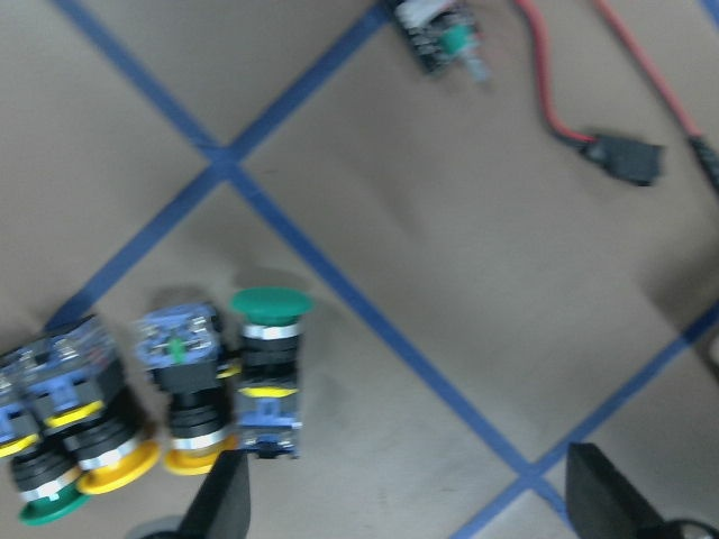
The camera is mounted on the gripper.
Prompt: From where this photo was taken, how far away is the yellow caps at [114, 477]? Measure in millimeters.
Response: 241 millimeters.

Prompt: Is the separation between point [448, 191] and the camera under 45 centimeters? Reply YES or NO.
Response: YES.

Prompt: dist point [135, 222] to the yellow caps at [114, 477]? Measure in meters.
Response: 0.120 meters.

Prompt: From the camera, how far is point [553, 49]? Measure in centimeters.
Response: 25.9 centimeters.

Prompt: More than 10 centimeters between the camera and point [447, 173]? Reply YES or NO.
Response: YES.

